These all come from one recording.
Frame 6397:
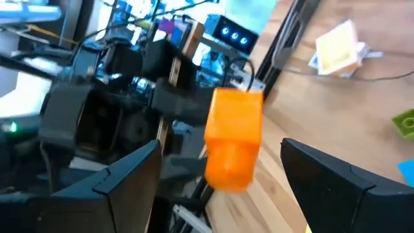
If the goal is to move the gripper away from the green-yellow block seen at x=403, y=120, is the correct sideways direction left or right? Left
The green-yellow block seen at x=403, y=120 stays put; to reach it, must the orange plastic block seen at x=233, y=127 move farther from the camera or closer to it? Farther
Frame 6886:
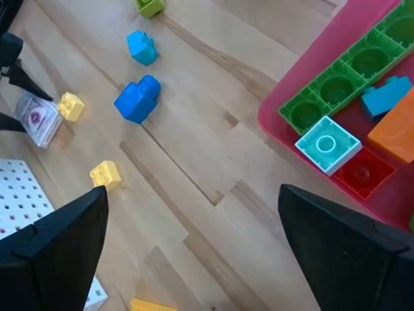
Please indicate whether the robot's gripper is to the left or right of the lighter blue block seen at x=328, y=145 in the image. Left
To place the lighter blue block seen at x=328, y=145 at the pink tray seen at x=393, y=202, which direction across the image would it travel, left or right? Right
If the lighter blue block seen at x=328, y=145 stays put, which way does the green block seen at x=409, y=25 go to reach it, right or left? Left
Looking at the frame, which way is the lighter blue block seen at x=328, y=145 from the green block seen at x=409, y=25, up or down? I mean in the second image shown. Down
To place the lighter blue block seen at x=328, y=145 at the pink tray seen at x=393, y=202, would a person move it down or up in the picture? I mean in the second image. Down
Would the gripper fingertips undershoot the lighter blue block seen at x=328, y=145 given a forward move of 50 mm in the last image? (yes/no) Yes
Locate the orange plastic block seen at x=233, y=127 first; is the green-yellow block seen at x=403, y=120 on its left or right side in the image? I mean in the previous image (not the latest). Right
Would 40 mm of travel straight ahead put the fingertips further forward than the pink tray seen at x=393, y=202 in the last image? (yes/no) No
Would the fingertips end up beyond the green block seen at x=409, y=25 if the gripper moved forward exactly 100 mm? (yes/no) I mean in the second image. No
